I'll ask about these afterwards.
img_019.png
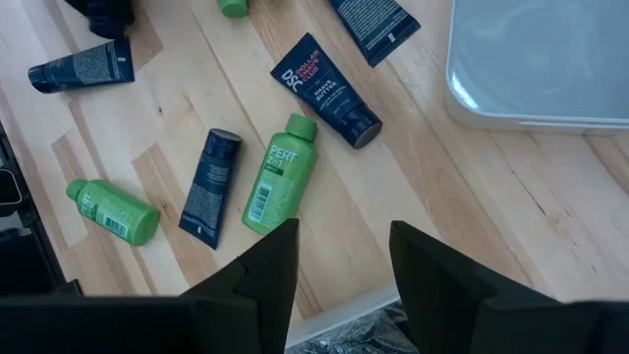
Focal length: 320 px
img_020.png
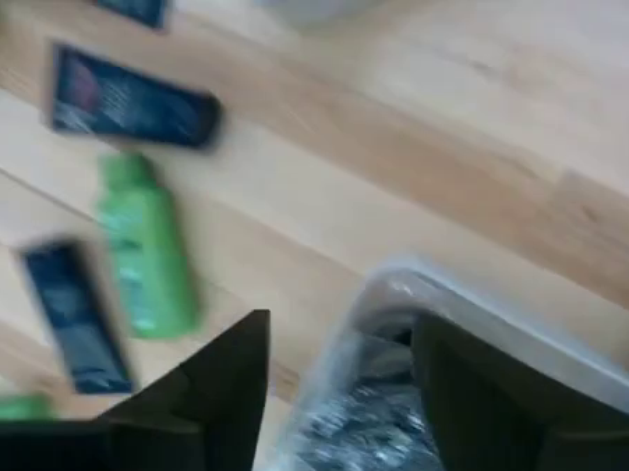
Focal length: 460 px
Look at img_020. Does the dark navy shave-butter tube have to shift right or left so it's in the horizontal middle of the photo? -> right
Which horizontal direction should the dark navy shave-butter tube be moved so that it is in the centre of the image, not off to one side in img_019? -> right
